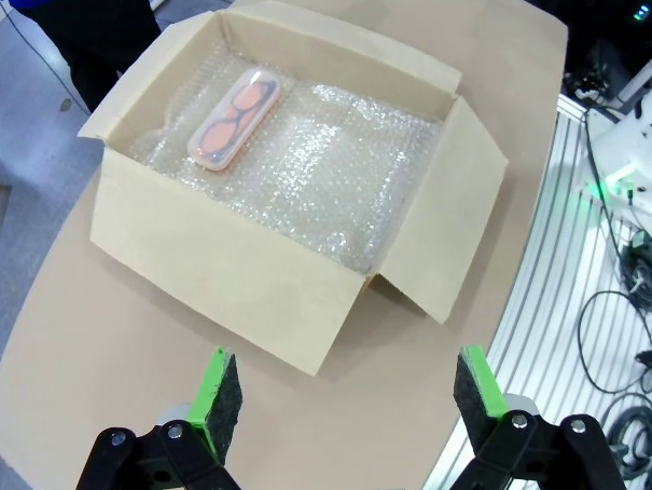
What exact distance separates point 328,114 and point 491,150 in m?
0.23

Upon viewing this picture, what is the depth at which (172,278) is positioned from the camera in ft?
1.39

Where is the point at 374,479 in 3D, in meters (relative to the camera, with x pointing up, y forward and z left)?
(-0.276, 0.400, -0.057)

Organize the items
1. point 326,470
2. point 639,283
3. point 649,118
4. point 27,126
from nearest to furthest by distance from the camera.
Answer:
point 326,470
point 649,118
point 639,283
point 27,126

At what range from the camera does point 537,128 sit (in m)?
0.54

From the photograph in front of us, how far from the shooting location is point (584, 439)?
7.8 cm

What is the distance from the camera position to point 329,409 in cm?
42.5

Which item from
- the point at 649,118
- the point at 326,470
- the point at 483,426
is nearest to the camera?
the point at 483,426

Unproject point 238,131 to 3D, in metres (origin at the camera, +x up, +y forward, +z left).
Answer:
(0.149, 0.490, 0.115)

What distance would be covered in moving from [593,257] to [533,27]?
473 millimetres

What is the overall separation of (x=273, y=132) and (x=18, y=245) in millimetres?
1612

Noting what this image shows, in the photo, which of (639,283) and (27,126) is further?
(27,126)

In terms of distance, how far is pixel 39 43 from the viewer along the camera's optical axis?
69.66 inches

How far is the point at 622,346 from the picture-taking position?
0.58m

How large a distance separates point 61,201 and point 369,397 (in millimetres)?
1655

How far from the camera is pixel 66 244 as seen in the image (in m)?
0.47

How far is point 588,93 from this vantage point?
1.54 m

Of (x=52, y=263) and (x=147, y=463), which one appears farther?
(x=52, y=263)

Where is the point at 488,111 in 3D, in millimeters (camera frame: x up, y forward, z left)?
(207, 545, -251)

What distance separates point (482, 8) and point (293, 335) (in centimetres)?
68.8

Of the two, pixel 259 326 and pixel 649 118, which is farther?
pixel 649 118

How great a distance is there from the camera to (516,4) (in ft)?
2.09

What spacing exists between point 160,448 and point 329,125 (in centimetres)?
48.6
